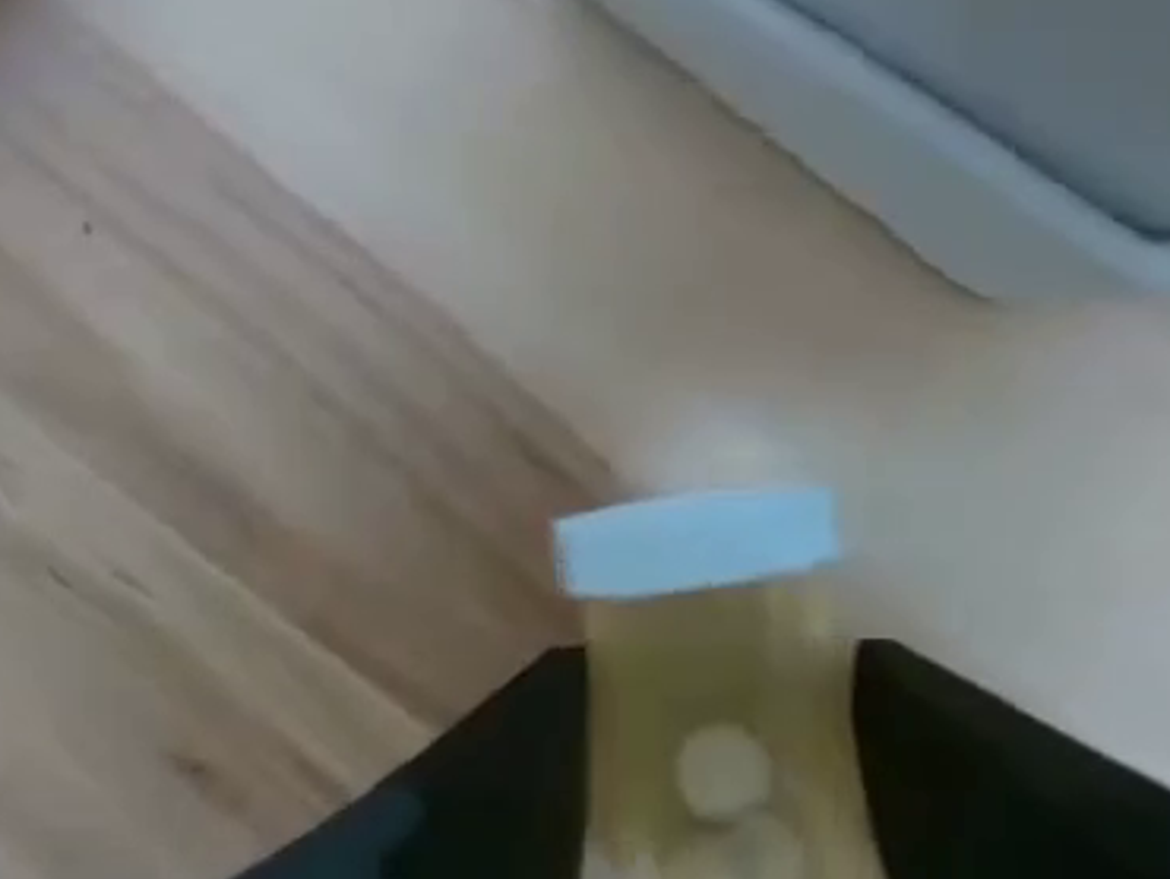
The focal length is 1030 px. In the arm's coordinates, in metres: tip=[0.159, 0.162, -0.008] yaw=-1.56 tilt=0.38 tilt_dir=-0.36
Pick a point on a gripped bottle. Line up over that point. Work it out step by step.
Gripped bottle: at (706, 785)
Going straight down, the gripper lands at: (715, 688)
Offset right in the image ≈ -0.001 m
Offset up in the image ≈ -0.011 m
Image right, in the arm's axes = (cos(yaw), sin(yaw)) = (cos(-1.56), sin(-1.56)) = (0.011, -1.000)
Image up, in the arm's axes = (-sin(yaw), cos(yaw)) = (1.000, 0.011)
Move = offset right × image right + offset up × image up = -0.001 × (0.011, -1.000) + (-0.011) × (1.000, 0.011) = (-0.011, 0.001) m
New position = tip + move = (0.159, 0.162) + (-0.011, 0.001) = (0.148, 0.163) m
Length of the move = √((-0.011)² + 0.001²) = 0.011 m
Already lined up (within 0.02 m)? 0.011 < 0.02, so yes
